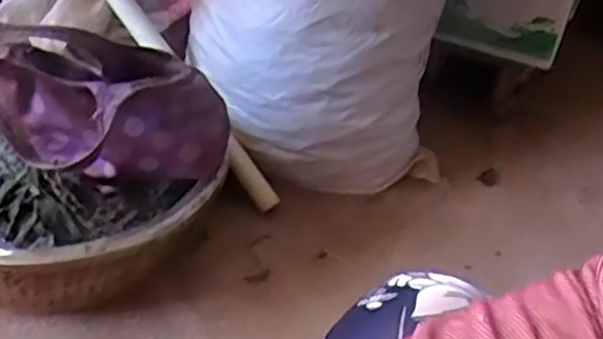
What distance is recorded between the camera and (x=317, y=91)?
100.7 centimetres

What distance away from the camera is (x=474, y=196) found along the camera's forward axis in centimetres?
122.5

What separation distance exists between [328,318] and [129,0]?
0.547m

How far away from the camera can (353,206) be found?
1125 millimetres

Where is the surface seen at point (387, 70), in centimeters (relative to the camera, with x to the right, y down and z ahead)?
(12.4, -14.3, 103.4)

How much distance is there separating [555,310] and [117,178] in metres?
0.684

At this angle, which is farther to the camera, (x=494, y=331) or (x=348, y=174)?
(x=348, y=174)

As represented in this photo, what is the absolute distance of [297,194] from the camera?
1.114 metres

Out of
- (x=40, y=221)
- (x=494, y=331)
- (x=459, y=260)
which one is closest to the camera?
(x=494, y=331)

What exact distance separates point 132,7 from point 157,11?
55mm

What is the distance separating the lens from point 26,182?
2.792 ft

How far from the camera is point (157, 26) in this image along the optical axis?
1110mm

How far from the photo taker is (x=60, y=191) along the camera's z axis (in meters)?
0.853

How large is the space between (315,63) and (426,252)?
1.124ft

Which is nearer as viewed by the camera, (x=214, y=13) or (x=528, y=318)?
(x=528, y=318)

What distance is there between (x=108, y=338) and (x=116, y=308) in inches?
1.73

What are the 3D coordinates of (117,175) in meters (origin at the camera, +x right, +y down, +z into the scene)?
(-0.216, 0.006, 0.861)

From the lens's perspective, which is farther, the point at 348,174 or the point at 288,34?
the point at 348,174

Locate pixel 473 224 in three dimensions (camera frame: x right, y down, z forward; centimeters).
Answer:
(28.2, 9.0, 118.0)

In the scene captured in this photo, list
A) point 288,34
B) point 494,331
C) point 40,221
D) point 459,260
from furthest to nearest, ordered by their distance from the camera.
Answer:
point 459,260 → point 288,34 → point 40,221 → point 494,331

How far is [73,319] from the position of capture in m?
0.879

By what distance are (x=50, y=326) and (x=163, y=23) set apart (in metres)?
0.480

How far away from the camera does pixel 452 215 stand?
1.187 m
